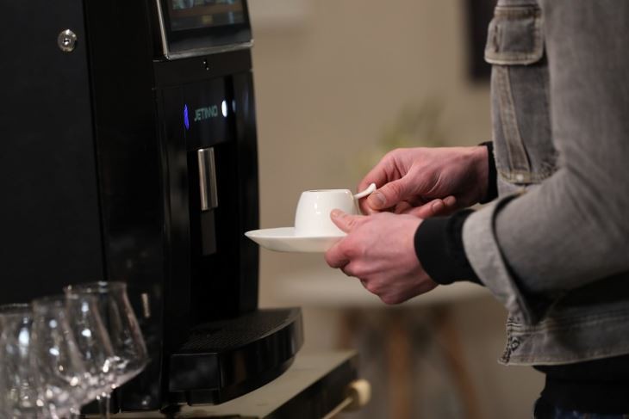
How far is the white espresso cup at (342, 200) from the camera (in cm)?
277.8
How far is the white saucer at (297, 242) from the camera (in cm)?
271.1
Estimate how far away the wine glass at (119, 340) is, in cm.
257.7
